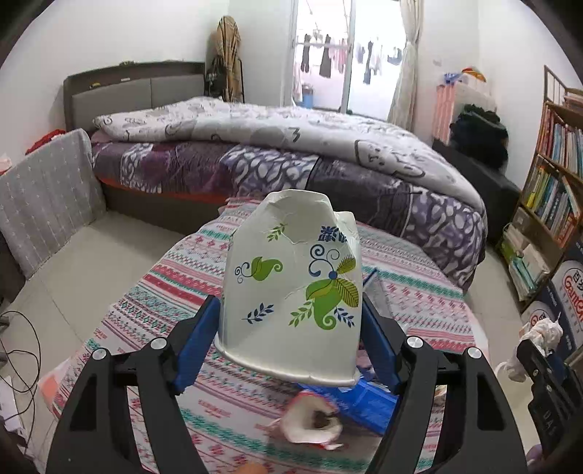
camera distance: the crumpled white paper cup seen at (295, 284) less than the patterned tablecloth seen at (175, 292)?

Yep

camera distance: the surface at (120, 148) less than the surface at (101, 313)?

Nope

camera distance: the surface at (211, 64) less than the surface at (341, 414)?

Nope

camera distance: the surface at (372, 258) less than the surface at (384, 423)?

Nope

What's the spatial distance between the surface at (310, 396) and the patterned tablecloth seen at (175, 292), in centimetres?

~26.3 centimeters

Depth to the surface at (310, 396), please. Answer in centimetres.

~16.7 centimeters

